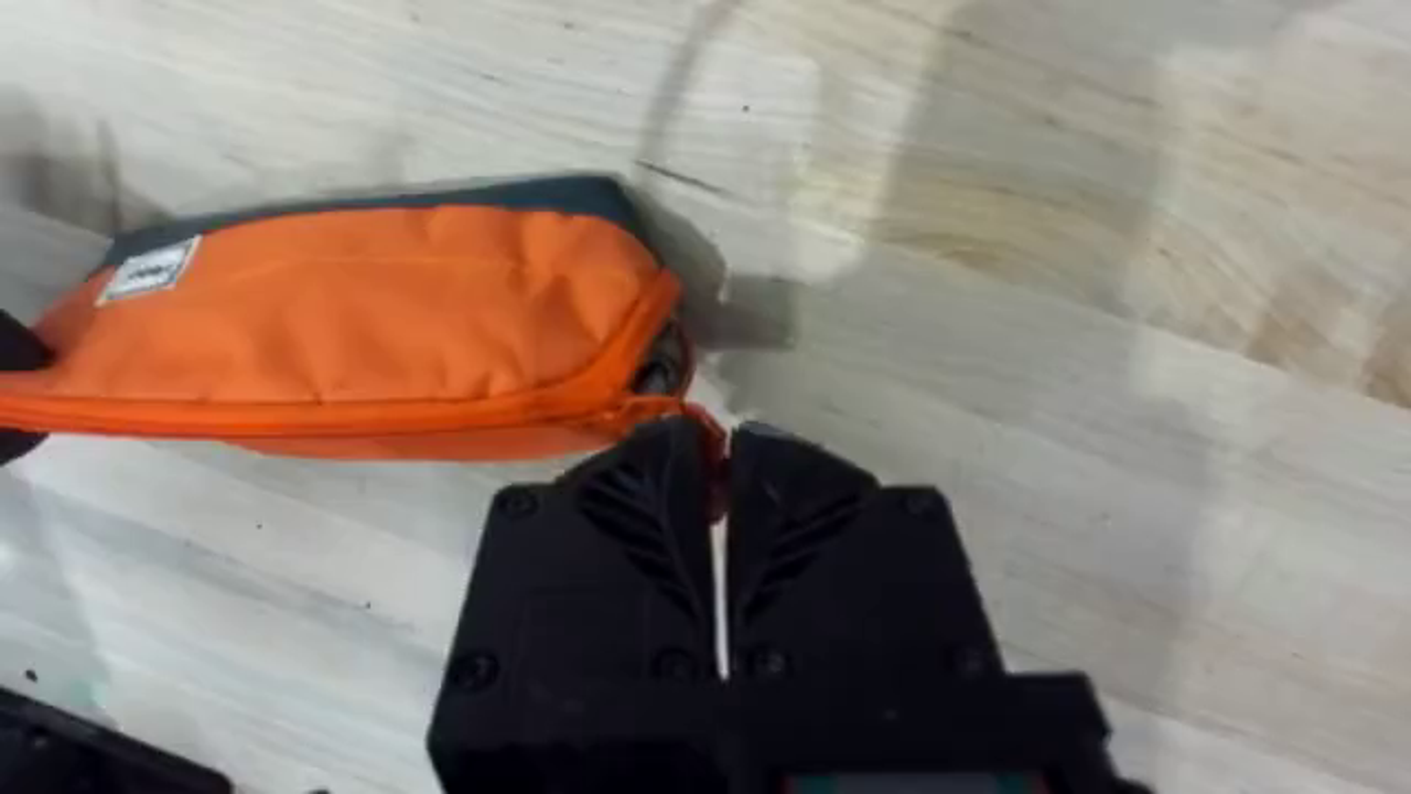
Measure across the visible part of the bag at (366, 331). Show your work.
Physical span: about 20.3 cm
Opposite edges: (57, 355), (716, 304)
Span in pixels = sqrt((716 - 57)^2 + (355 - 304)^2) = 661 px
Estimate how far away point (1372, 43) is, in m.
0.21
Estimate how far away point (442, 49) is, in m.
0.26
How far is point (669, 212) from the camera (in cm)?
26.5
